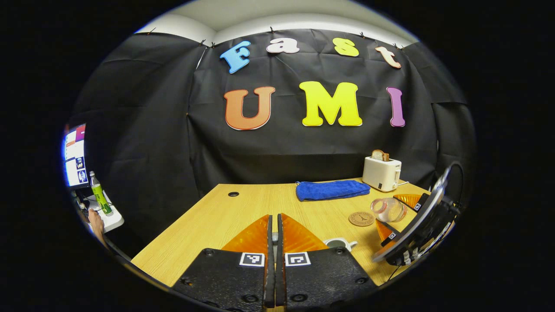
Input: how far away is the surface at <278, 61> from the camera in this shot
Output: The range from the camera to the surface at <278, 61> is 68.3 cm.
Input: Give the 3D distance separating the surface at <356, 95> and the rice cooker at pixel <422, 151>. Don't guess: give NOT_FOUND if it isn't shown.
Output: NOT_FOUND
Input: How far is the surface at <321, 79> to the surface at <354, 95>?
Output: Straight-line distance, the surface at <321, 79> to the surface at <354, 95>: 21.8 cm.
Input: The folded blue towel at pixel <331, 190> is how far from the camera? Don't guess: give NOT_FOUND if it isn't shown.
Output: The estimated depth of the folded blue towel at pixel <331, 190> from the camera is 56.1 cm.
